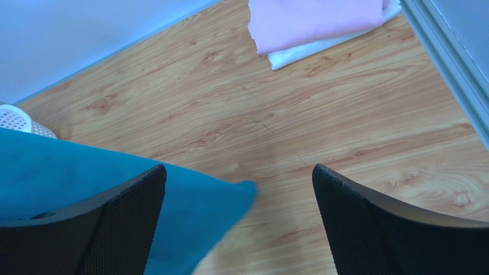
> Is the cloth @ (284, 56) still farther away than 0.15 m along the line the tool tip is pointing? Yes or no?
yes
